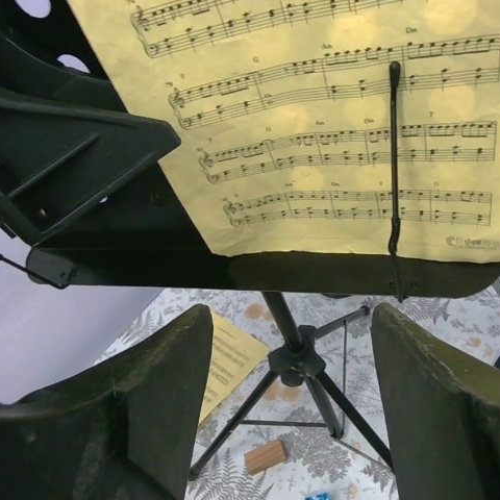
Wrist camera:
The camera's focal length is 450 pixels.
Q1. In terms of horizontal position, does the yellow sheet-music page at (260, 72) sit left of the gripper?
A1. Yes

Q2. Say the robot moves its gripper 10 cm forward in the direction it's pointing. Would the fingertips end up short of where they'd be level with the yellow sheet-music page at (260, 72)?
A2. Yes

